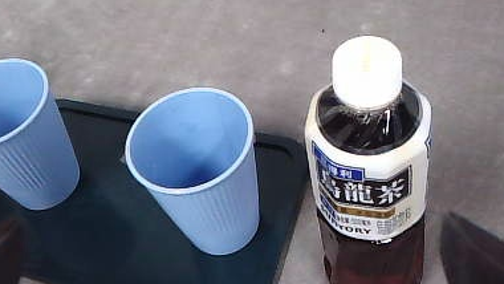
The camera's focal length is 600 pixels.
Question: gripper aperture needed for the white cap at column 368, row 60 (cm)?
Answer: 2.9 centimetres

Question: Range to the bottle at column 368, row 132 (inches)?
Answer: 10.8 inches

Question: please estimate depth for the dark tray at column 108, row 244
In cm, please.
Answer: 45.1 centimetres

